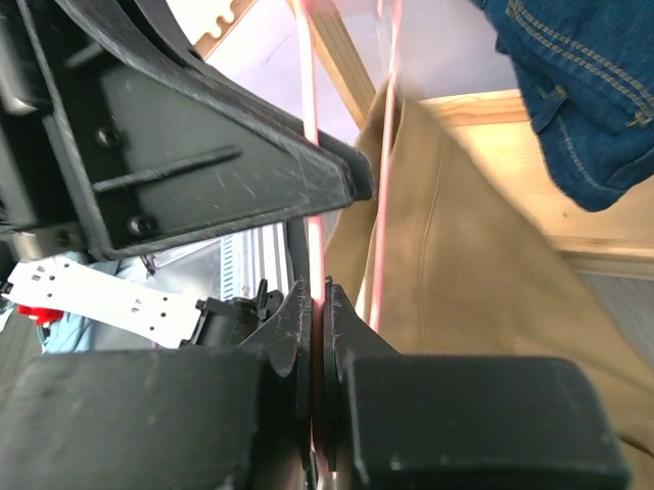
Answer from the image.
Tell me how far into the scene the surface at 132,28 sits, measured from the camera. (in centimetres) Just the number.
12.7
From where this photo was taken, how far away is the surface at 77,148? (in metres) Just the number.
0.118
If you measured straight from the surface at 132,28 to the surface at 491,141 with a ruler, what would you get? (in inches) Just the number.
20.8
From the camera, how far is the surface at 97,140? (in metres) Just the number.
0.123
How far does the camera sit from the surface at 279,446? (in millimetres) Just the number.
56
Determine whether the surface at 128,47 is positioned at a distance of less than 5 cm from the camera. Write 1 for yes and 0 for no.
0
